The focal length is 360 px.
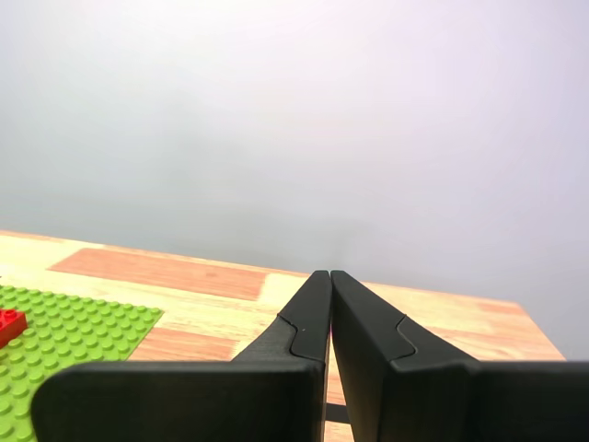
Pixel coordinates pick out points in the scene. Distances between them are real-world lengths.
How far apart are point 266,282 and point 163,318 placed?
147mm

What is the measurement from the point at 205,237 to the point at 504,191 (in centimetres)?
84.9

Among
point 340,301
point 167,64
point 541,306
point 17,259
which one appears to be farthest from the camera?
point 541,306

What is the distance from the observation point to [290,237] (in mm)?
1072

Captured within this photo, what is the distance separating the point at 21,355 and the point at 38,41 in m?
0.988

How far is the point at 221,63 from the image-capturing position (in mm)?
930

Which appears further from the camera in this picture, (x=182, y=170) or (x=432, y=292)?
(x=182, y=170)

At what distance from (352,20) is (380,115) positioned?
234mm

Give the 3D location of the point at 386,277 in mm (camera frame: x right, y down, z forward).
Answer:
(257, 169, 1081)

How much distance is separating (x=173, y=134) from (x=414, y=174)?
66.8cm

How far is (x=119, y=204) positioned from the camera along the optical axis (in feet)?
3.566

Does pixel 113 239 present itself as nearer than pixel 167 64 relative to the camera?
No

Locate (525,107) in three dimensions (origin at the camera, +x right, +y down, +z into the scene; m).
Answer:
(0.550, -0.279, 0.882)

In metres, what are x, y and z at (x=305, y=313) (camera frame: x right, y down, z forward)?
(0.001, 0.019, 0.075)

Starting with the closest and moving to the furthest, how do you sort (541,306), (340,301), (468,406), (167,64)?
1. (468,406)
2. (340,301)
3. (167,64)
4. (541,306)

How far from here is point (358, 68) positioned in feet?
2.947

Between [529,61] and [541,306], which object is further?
[541,306]

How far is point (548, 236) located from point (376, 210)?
466 mm

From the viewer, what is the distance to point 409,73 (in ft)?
2.915

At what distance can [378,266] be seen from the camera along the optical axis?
3.519 ft

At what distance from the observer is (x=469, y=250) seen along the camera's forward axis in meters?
1.020

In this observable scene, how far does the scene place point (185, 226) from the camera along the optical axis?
109.2 cm

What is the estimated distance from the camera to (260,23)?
0.889 m
